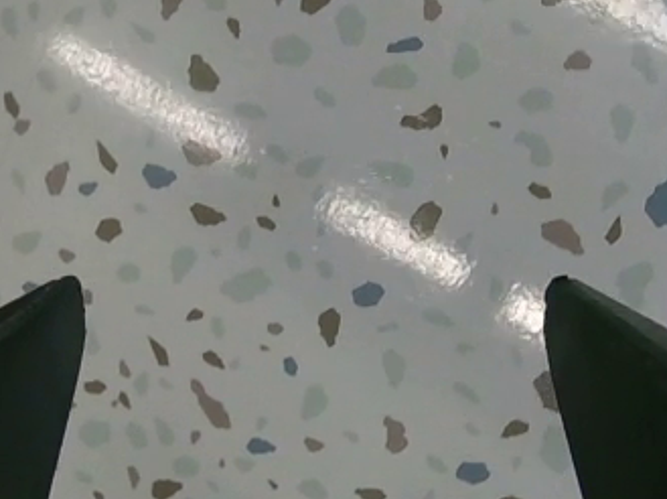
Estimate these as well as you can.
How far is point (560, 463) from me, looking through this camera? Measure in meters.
0.380 m
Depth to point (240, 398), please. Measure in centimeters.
41.8 cm
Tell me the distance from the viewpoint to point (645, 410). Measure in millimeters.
106 mm
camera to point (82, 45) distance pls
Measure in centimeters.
39.6 cm
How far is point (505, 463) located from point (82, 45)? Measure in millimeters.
293 mm
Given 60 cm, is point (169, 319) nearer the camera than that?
Yep
